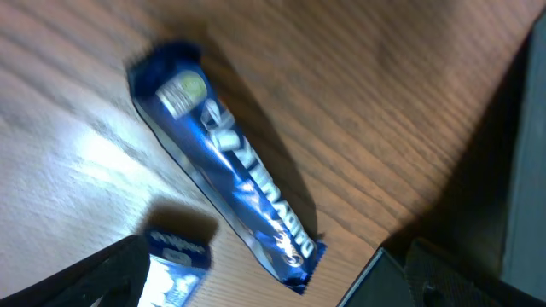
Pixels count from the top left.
the blue Oreo pack at (184, 114) left or right of hand - Left.
jaw tips to the blue Oreo pack at (184, 114) forward along the approach axis - 3.2 cm.
